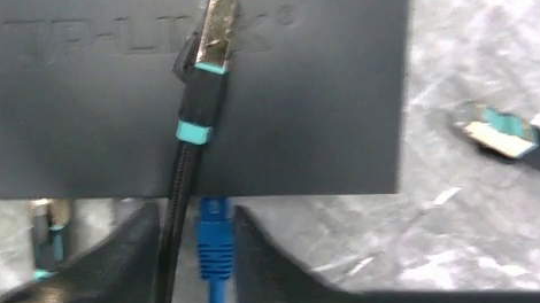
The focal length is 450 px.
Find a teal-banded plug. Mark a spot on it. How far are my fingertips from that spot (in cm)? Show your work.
Where the fingertips would meet: at (193, 217), depth ≈ 14.9 cm
Teal-banded plug: at (506, 137), depth ≈ 15.3 cm
Ahead = object depth - fingertip depth = 15.3 - 14.9 = 0.4 cm
Right of the fingertips ≈ 10.6 cm
Down from the fingertips ≈ -2.7 cm
Straight-line distance = √(ahead² + right² + down²) = √(0.4² + 10.6² + (-2.7)²) = 10.9 cm
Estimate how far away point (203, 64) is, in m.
0.131
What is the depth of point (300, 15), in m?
0.129
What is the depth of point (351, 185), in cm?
13.9
